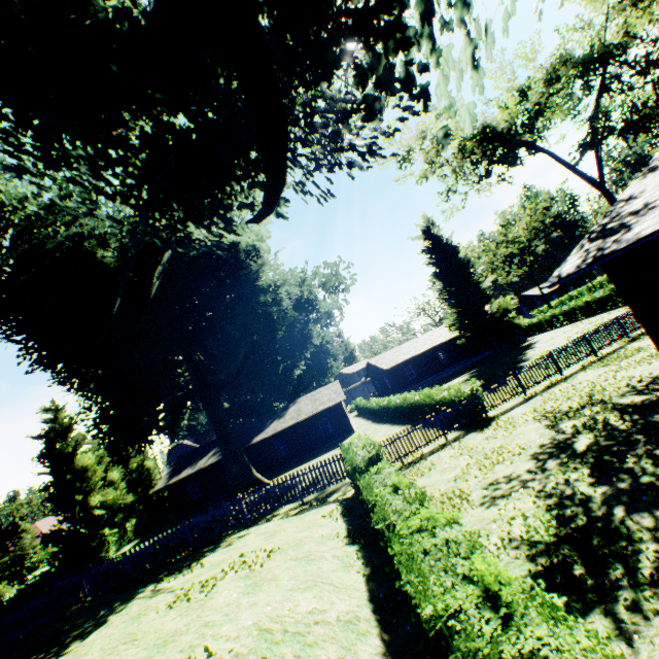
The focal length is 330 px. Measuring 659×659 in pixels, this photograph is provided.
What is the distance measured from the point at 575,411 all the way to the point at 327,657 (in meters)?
11.5

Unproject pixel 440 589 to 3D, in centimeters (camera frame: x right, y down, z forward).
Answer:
(137, 321, 407)

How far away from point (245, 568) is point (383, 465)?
4.64 m

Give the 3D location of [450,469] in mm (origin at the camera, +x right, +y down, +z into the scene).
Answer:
(4538, 5233, 12359)

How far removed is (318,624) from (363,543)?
11.6 ft

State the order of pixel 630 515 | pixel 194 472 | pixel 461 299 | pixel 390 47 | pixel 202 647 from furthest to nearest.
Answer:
pixel 461 299
pixel 194 472
pixel 630 515
pixel 202 647
pixel 390 47

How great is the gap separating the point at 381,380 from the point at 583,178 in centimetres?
3250

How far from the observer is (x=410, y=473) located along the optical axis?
13984mm

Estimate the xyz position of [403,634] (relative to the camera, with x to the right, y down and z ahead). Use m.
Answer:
(1.30, 5.39, 5.82)

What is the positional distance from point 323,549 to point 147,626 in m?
4.18

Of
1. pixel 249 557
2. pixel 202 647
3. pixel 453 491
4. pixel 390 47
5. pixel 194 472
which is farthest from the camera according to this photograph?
pixel 194 472

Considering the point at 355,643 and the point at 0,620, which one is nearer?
the point at 355,643

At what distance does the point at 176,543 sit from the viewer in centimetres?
1402

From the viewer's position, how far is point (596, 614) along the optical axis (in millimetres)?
4633

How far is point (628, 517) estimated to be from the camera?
598cm

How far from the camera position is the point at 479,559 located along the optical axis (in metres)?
3.80

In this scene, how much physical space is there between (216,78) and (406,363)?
37.3 m

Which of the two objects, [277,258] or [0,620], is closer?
[0,620]

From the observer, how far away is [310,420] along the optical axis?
34.6 m

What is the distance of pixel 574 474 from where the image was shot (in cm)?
823

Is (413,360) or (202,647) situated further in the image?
(413,360)

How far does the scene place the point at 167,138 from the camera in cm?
691

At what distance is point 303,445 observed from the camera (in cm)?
3422
